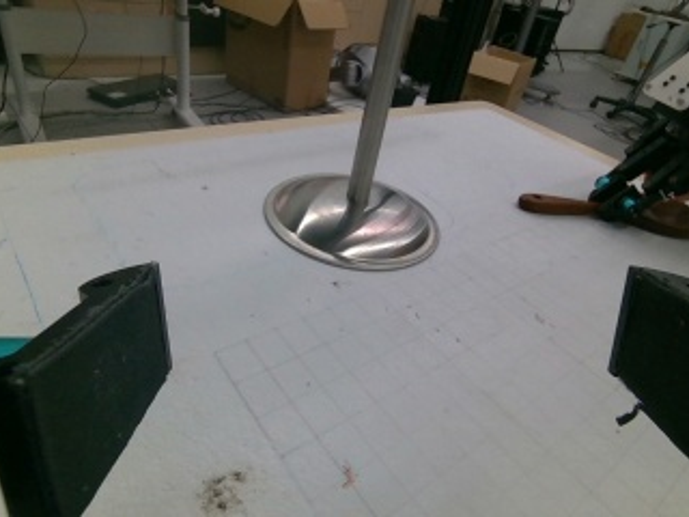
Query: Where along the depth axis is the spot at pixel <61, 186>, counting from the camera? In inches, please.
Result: 14.5 inches
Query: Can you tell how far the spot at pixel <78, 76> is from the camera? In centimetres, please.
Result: 218.2 centimetres
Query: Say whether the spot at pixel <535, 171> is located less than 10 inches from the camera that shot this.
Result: no
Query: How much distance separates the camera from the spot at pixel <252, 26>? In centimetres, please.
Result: 229.2 centimetres
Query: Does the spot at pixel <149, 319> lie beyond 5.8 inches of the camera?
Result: no
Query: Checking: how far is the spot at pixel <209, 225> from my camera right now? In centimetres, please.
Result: 35.9 centimetres
